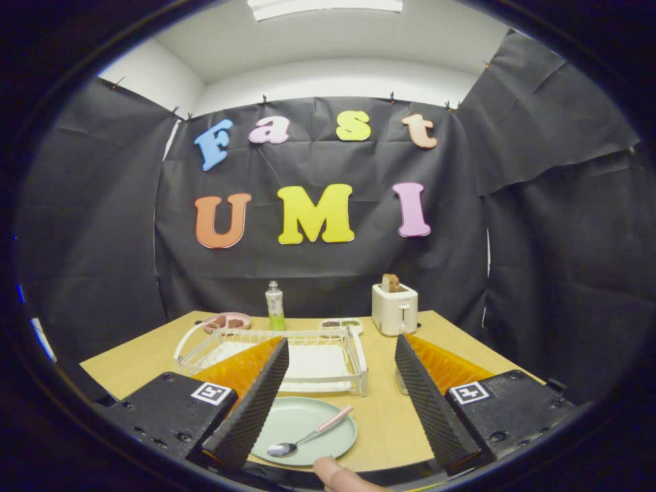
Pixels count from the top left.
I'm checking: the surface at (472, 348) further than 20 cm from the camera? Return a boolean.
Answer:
true
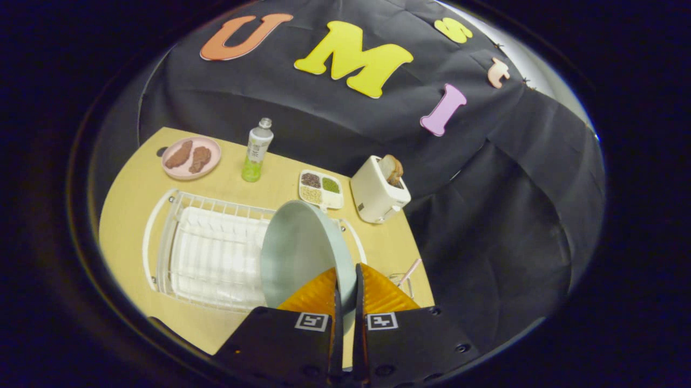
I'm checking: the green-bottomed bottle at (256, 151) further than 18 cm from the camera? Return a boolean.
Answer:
true
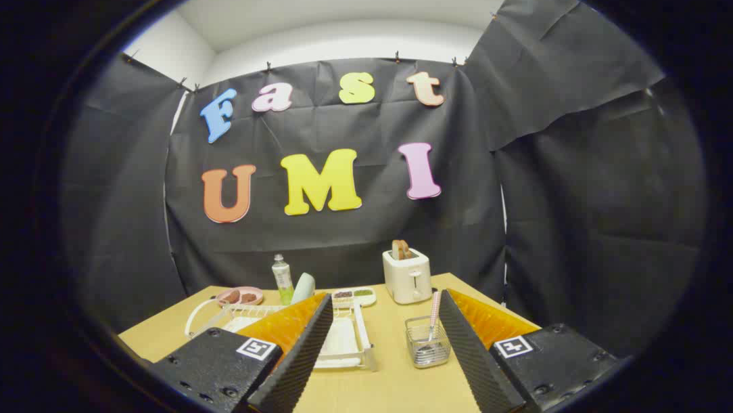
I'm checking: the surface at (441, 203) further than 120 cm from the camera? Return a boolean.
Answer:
false
